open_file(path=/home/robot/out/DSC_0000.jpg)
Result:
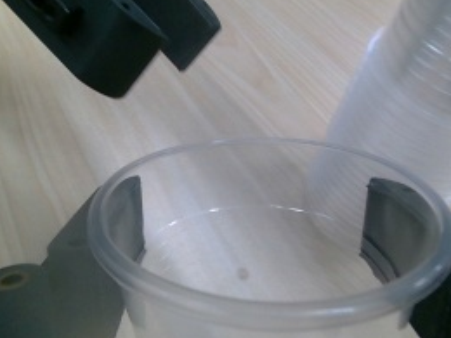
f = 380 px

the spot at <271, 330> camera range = 6 centimeters
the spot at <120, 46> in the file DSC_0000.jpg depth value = 9 centimeters
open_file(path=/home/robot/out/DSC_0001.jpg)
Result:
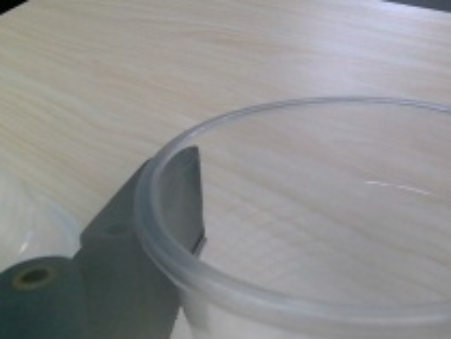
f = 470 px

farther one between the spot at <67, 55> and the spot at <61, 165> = the spot at <67, 55>
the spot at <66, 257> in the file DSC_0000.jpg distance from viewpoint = 7 centimeters
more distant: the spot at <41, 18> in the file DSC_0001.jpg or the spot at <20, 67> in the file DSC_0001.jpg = the spot at <41, 18> in the file DSC_0001.jpg
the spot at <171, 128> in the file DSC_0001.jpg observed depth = 33 centimeters
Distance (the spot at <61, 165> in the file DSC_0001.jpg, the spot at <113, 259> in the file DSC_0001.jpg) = 27 centimeters
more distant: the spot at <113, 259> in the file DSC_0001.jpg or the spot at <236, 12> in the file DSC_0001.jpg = the spot at <236, 12> in the file DSC_0001.jpg
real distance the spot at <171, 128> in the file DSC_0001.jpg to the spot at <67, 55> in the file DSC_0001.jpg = 16 centimeters
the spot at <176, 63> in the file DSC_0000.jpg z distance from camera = 14 centimeters
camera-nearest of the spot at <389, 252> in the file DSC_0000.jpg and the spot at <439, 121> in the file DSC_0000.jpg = the spot at <389, 252> in the file DSC_0000.jpg
